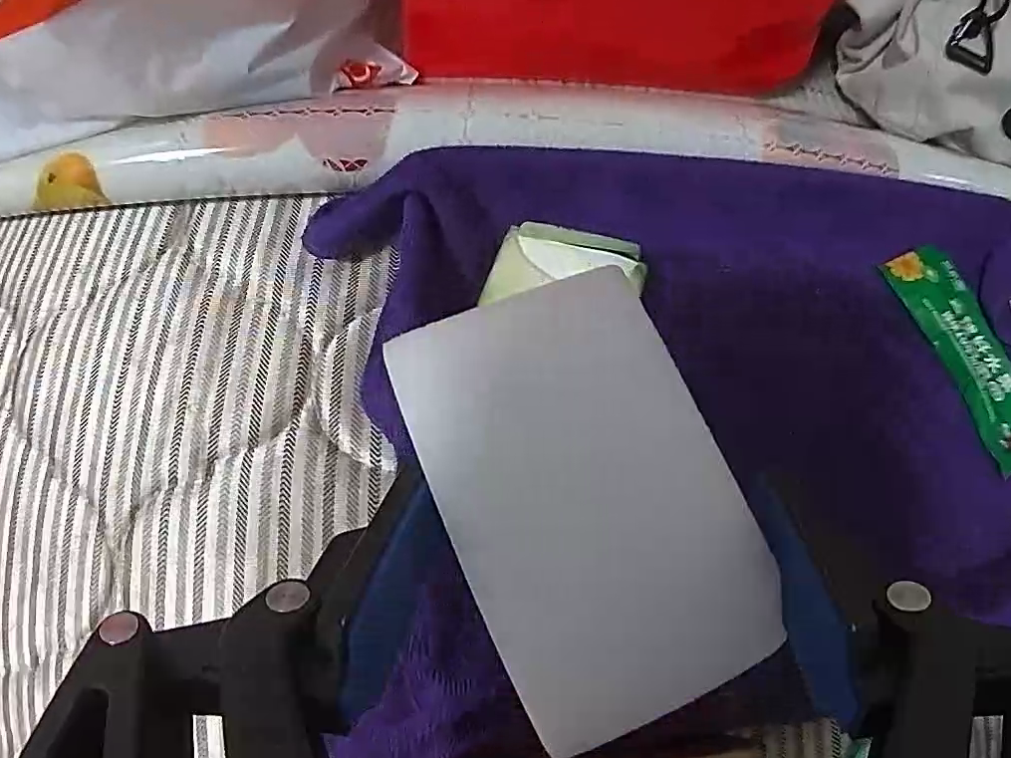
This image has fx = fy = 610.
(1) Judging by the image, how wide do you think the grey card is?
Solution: I'd put it at 0.050 m.
